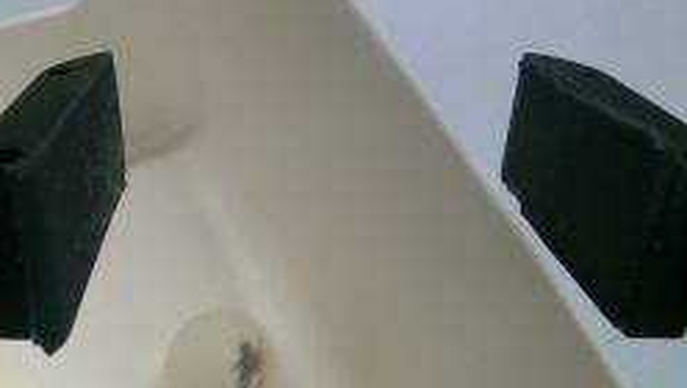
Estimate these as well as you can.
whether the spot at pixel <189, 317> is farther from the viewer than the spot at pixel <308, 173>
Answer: Yes
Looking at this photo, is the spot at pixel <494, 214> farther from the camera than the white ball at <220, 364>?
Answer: No
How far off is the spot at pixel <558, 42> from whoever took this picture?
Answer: 37.5 centimeters
